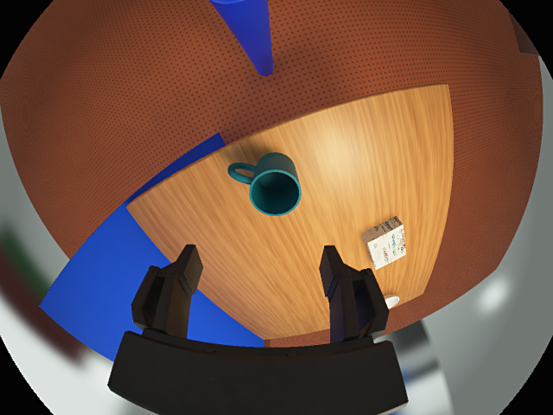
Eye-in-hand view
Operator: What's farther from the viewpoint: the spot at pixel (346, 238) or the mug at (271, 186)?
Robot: the spot at pixel (346, 238)
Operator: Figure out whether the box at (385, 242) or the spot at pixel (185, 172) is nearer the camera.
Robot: the spot at pixel (185, 172)
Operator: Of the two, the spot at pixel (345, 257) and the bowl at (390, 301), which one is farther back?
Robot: the bowl at (390, 301)
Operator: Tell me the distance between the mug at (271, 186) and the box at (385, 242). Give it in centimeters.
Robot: approx. 25.9 centimetres
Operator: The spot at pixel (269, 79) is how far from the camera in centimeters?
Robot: approx. 89.6 centimetres
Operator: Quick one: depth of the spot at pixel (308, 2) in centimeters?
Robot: approx. 61.3 centimetres
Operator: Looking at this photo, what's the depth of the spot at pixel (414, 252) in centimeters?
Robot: approx. 41.4 centimetres
